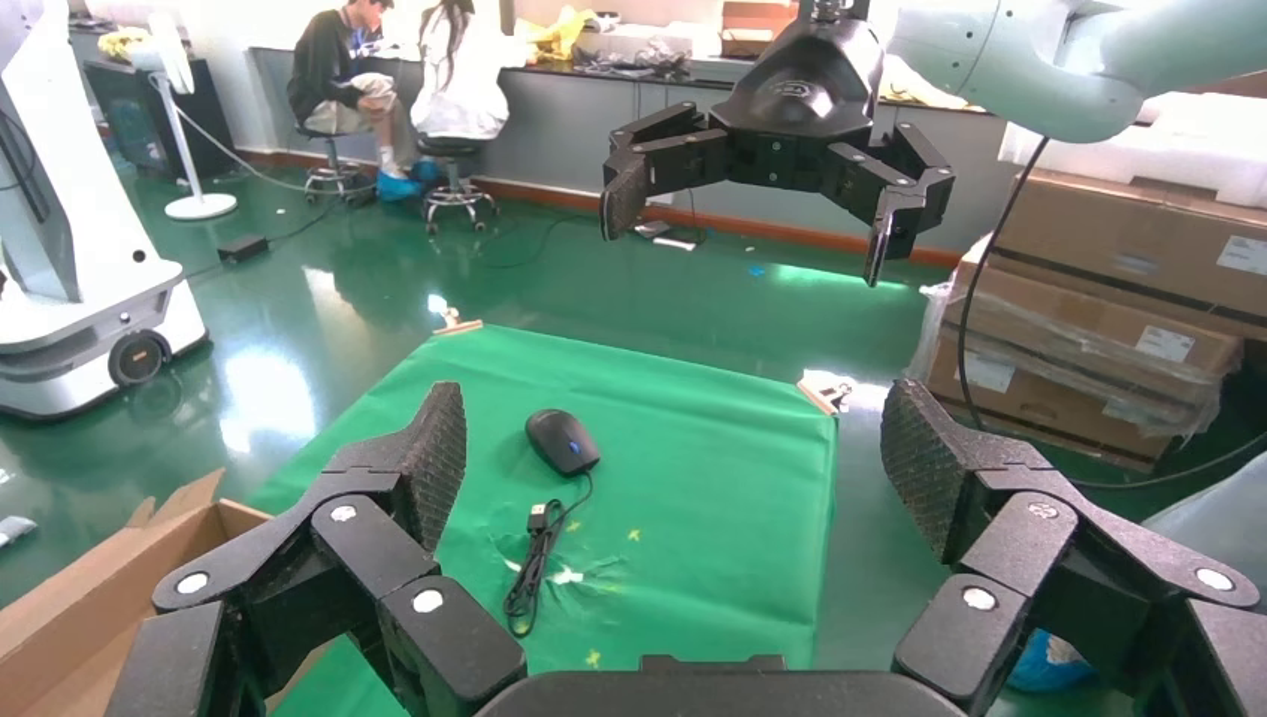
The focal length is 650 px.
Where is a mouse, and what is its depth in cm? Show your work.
Position in the image: (562, 442)
Edges: (539, 411), (585, 472)
Apparent size = √((585 - 539)² + (472 - 411)²) = 76 px
True size ≈ 8.7 cm
Depth = focal length · true size / apparent size = 650 · 8.7 / 76 = 74.4 cm
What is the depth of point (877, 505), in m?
1.78
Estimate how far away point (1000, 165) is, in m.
2.43
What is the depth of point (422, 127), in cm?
323.7
